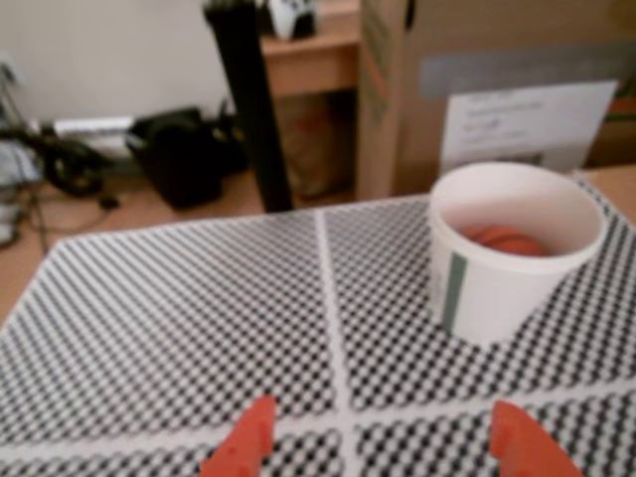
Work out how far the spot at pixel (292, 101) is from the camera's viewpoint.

about 101.1 cm

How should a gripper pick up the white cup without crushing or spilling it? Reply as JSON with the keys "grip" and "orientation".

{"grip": "gently, by the sides", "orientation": "keep it upright"}

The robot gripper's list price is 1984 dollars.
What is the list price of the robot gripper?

1984 dollars

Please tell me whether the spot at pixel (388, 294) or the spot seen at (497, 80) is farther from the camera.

the spot seen at (497, 80)

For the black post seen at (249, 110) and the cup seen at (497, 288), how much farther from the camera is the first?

about 9.8 cm

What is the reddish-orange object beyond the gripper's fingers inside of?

The white cup

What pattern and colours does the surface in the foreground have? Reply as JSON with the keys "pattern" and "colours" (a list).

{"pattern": "checkered", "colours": ["black", "white"]}

